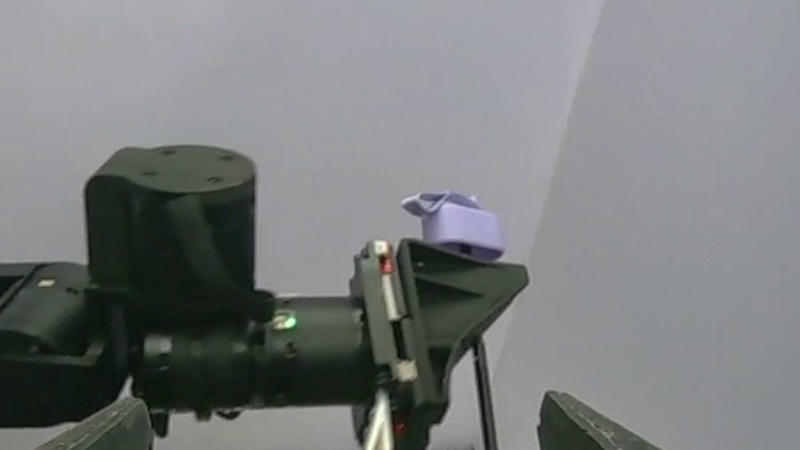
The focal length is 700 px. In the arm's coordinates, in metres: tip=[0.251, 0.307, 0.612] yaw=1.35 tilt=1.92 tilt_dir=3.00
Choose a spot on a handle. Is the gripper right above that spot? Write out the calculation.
Handle: at (454, 221)
Where the gripper would land: below the picture
Error right in the picture ≈ 0.060 m
Error up in the picture ≈ 0.242 m
Picture right, in the arm's axes = (cos(yaw), sin(yaw)) = (cos(1.35), sin(1.35)) = (0.219, 0.976)
Picture up, in the arm's axes = (-sin(yaw), cos(yaw)) = (-0.976, 0.219)
Move = error right × picture right + error up × picture up = 0.060 × (0.219, 0.976) + 0.242 × (-0.976, 0.219) = (-0.223, 0.112) m
New position = tip + move = (0.251, 0.307) + (-0.223, 0.112) = (0.028, 0.419) m
Length of the move = √((-0.223)² + 0.112²) = 0.250 m
Lined up (within 0.02 m)? 0.250 ≥ 0.02, so no
